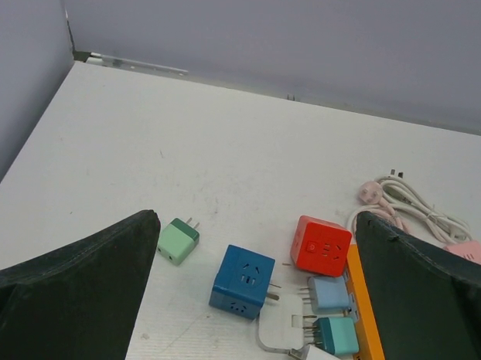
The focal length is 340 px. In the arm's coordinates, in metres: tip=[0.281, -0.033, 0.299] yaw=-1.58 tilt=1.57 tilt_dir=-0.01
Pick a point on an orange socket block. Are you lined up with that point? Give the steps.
Orange socket block: pixel (370, 344)
Going straight down, the gripper lands at: (202, 355)
Error right in the image ≈ 0.179 m
Error up in the image ≈ 0.011 m
Image right, in the arm's axes = (cos(yaw), sin(yaw)) = (cos(-1.58), sin(-1.58)) = (-0.009, -1.000)
Image up, in the arm's axes = (-sin(yaw), cos(yaw)) = (1.000, -0.009)
Move = error right × image right + error up × image up = 0.179 × (-0.009, -1.000) + 0.011 × (1.000, -0.009) = (0.009, -0.179) m
New position = tip + move = (0.281, -0.033) + (0.009, -0.179) = (0.290, -0.212) m
Length of the move = √(0.009² + (-0.179)²) = 0.179 m
Lined up (within 0.02 m)? 0.179 ≥ 0.02, so no
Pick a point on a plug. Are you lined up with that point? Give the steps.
Plug: pixel (179, 236)
Going straight down, the gripper lands at: (202, 355)
Error right in the image ≈ -0.048 m
Error up in the image ≈ 0.130 m
Image right, in the arm's axes = (cos(yaw), sin(yaw)) = (cos(-1.58), sin(-1.58)) = (-0.009, -1.000)
Image up, in the arm's axes = (-sin(yaw), cos(yaw)) = (1.000, -0.009)
Move = error right × image right + error up × image up = -0.048 × (-0.009, -1.000) + 0.130 × (1.000, -0.009) = (0.130, 0.047) m
New position = tip + move = (0.281, -0.033) + (0.130, 0.047) = (0.411, 0.014) m
Length of the move = √(0.130² + 0.047²) = 0.138 m
Lined up (within 0.02 m)? 0.138 ≥ 0.02, so no
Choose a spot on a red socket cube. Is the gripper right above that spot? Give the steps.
Red socket cube: pixel (322, 239)
Going straight down, the gripper lands at: (202, 355)
Error right in the image ≈ 0.125 m
Error up in the image ≈ 0.122 m
Image right, in the arm's axes = (cos(yaw), sin(yaw)) = (cos(-1.58), sin(-1.58)) = (-0.009, -1.000)
Image up, in the arm's axes = (-sin(yaw), cos(yaw)) = (1.000, -0.009)
Move = error right × image right + error up × image up = 0.125 × (-0.009, -1.000) + 0.122 × (1.000, -0.009) = (0.121, -0.126) m
New position = tip + move = (0.281, -0.033) + (0.121, -0.126) = (0.402, -0.159) m
Length of the move = √(0.121² + (-0.126)²) = 0.175 m
Lined up (within 0.02 m)? 0.175 ≥ 0.02, so no
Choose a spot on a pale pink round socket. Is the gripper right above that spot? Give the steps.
Pale pink round socket: pixel (370, 193)
Going straight down, the gripper lands at: (202, 355)
Error right in the image ≈ 0.236 m
Error up in the image ≈ 0.245 m
Image right, in the arm's axes = (cos(yaw), sin(yaw)) = (cos(-1.58), sin(-1.58)) = (-0.009, -1.000)
Image up, in the arm's axes = (-sin(yaw), cos(yaw)) = (1.000, -0.009)
Move = error right × image right + error up × image up = 0.236 × (-0.009, -1.000) + 0.245 × (1.000, -0.009) = (0.243, -0.238) m
New position = tip + move = (0.281, -0.033) + (0.243, -0.238) = (0.524, -0.271) m
Length of the move = √(0.243² + (-0.238)²) = 0.340 m
Lined up (within 0.02 m)? 0.340 ≥ 0.02, so no
